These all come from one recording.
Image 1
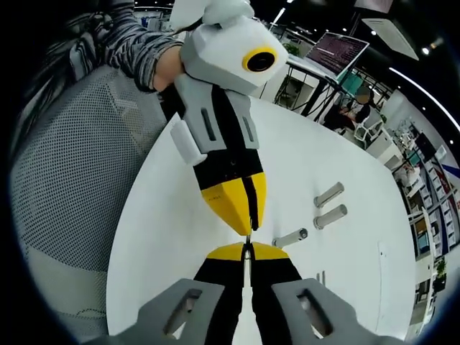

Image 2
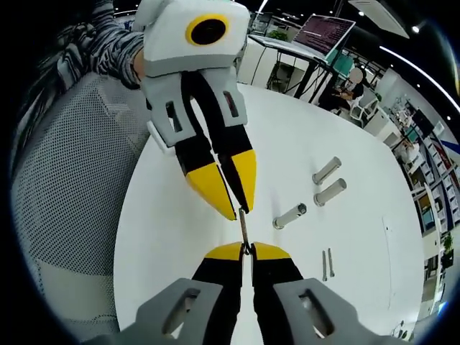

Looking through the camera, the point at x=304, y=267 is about 0.175 meters away.
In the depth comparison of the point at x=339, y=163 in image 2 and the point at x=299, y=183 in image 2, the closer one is the point at x=339, y=163 in image 2.
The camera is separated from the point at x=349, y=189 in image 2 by 0.283 meters.
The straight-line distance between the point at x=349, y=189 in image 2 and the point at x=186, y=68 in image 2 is 0.367 meters.
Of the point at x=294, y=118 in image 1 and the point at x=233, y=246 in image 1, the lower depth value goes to the point at x=233, y=246 in image 1.
